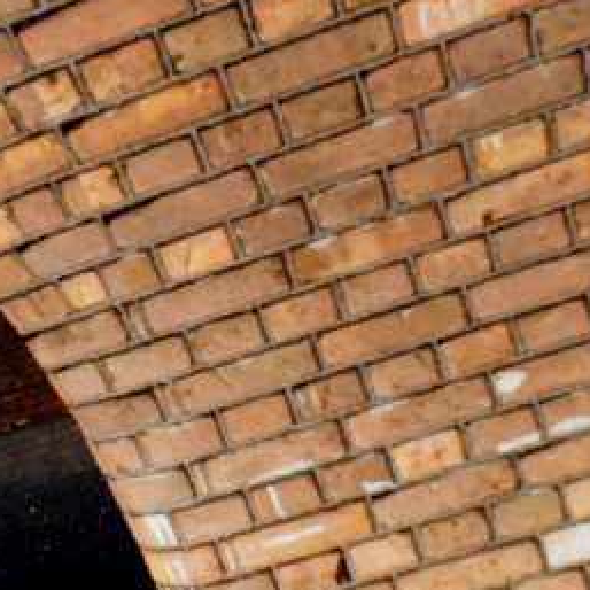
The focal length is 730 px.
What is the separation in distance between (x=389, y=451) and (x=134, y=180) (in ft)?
2.50

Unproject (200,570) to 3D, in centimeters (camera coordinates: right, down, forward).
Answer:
(-21, 60, 161)

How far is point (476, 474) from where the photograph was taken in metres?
1.58

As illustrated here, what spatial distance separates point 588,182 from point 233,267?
2.30ft

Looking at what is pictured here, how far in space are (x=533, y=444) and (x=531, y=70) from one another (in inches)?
29.5

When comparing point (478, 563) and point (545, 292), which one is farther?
point (478, 563)

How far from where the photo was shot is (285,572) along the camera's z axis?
1606 millimetres

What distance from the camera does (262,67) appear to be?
1292mm

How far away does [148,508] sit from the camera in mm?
1611

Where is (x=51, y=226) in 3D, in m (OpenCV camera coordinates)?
(-0.47, -0.13, 1.39)

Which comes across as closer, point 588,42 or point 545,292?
point 588,42

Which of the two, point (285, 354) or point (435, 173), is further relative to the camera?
point (285, 354)

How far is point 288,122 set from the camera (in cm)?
135

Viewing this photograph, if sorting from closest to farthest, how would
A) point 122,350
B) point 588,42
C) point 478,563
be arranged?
point 588,42
point 122,350
point 478,563

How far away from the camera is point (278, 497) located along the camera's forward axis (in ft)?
5.17

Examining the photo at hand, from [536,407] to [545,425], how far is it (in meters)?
0.05

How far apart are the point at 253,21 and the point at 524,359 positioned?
848 millimetres

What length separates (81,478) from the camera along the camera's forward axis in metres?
6.78

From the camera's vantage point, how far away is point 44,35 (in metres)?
1.21

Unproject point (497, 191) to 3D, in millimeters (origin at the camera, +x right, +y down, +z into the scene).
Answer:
(382, -200, 1434)

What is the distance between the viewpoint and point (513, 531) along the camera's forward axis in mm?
1595

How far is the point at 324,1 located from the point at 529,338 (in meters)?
0.77

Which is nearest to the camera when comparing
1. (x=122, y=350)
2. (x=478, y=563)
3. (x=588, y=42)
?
(x=588, y=42)
